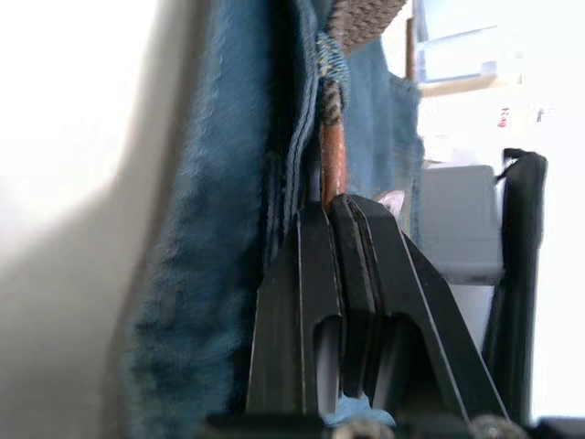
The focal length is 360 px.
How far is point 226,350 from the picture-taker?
7.9 cm

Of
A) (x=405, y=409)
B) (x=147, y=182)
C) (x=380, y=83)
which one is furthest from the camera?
(x=380, y=83)

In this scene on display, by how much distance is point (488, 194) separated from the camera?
1.530 ft

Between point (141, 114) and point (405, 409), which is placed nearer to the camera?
point (405, 409)

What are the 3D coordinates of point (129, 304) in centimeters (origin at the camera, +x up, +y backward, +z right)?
(-1.8, -7.5, -3.4)

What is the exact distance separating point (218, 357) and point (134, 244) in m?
0.03

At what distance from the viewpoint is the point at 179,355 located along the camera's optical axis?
74mm

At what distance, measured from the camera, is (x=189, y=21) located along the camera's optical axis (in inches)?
3.70

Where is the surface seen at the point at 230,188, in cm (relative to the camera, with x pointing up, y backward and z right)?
(0.7, -8.7, -1.5)

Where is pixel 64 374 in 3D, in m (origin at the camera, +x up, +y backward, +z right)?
(-0.030, -0.068, -0.043)

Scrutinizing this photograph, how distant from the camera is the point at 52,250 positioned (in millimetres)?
65

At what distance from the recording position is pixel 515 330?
422 mm

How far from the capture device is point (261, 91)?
97 mm

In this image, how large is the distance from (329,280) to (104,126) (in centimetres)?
5.6

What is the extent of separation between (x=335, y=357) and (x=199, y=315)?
1.23 inches

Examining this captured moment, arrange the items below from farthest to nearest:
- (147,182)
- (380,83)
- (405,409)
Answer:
(380,83)
(147,182)
(405,409)

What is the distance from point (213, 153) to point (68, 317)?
1.77 inches

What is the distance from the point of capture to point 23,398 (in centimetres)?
6.3

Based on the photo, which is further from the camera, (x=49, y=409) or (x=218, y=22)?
(x=218, y=22)

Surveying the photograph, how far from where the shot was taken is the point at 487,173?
0.48 metres

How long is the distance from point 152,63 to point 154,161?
2.4 cm

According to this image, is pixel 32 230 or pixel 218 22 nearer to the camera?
pixel 32 230
